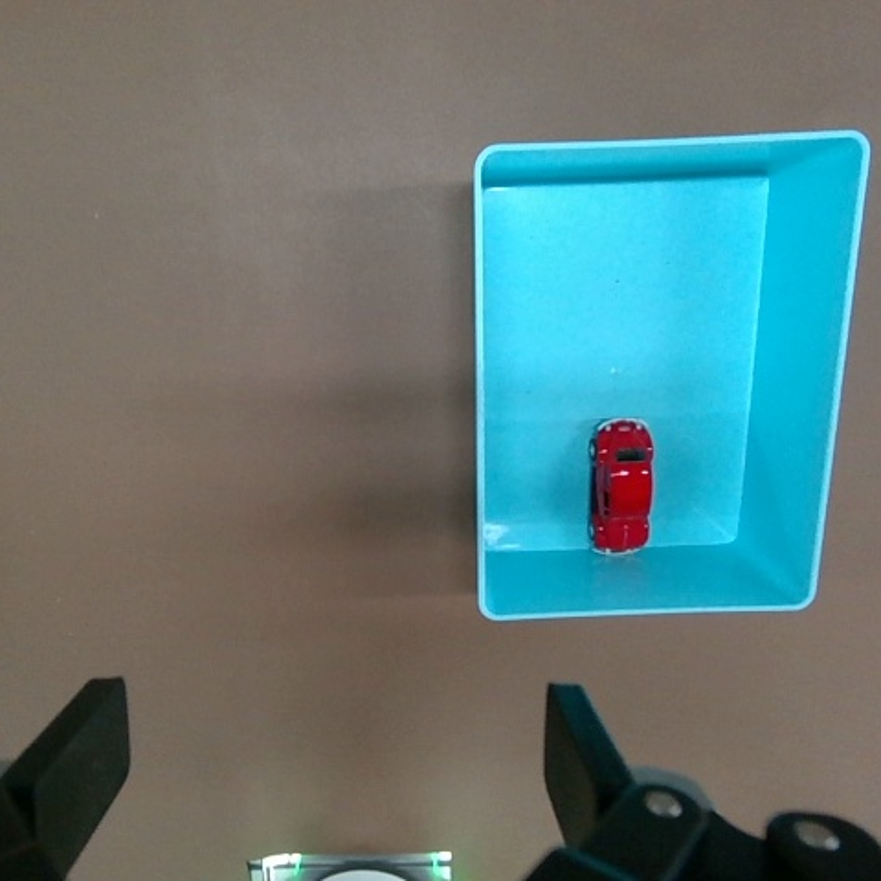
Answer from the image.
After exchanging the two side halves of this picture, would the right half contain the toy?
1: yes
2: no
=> 2
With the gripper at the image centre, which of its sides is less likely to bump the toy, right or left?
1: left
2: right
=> 1
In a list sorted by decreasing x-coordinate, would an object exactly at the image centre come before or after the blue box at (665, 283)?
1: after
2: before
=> 1
